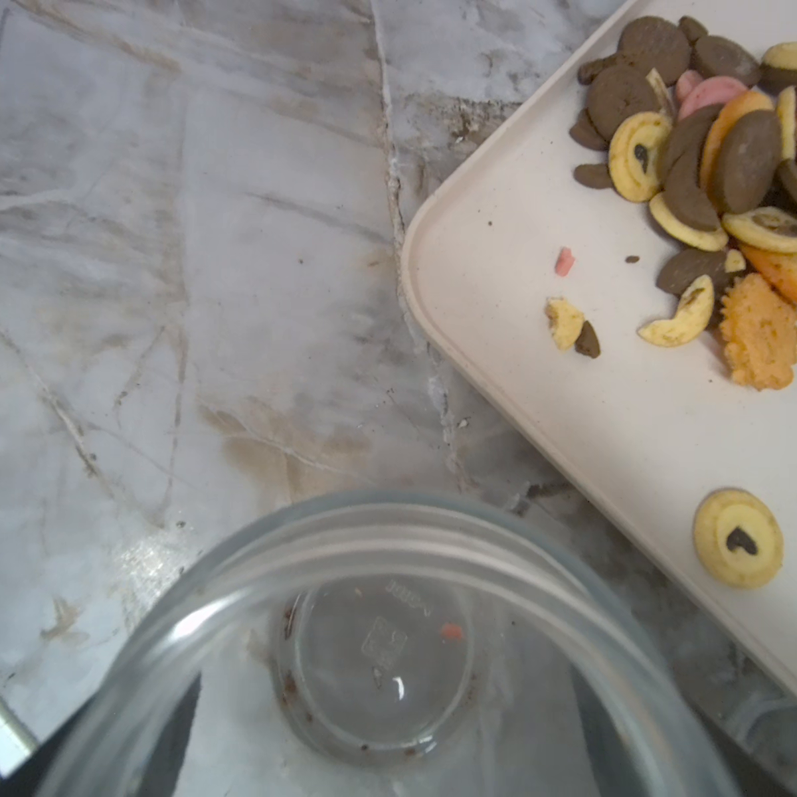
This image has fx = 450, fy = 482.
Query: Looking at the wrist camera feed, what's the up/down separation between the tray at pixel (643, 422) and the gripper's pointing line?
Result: Up by 7 mm
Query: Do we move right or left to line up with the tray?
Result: Right
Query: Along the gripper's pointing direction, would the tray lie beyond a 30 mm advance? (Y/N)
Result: Y
